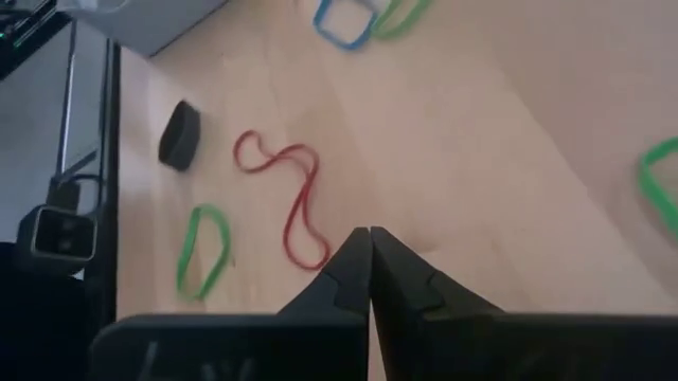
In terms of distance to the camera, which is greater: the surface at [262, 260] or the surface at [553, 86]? the surface at [262, 260]
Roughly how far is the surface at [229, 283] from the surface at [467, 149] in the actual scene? approx. 17.4cm
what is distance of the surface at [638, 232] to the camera approx. 14.8cm
